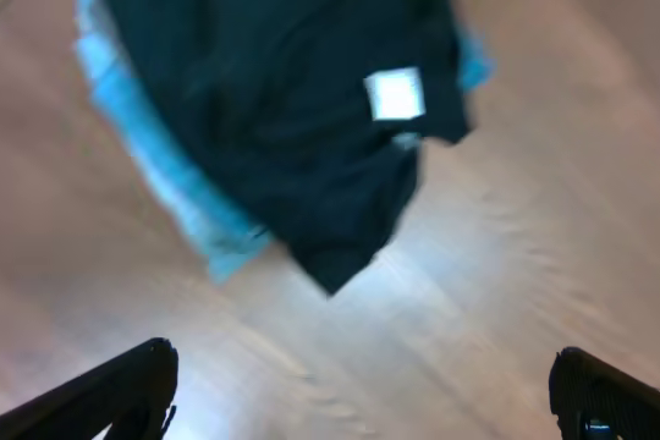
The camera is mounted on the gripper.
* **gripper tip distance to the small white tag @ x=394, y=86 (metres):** 0.182
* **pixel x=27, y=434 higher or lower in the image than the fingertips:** lower
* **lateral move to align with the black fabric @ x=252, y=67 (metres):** 0.070 left
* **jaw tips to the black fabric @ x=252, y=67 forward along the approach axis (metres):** 0.188
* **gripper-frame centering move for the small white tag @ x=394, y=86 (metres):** 0.016 right, 0.041 up
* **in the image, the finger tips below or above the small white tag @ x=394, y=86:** below
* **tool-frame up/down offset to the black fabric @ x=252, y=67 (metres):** 0.050 up
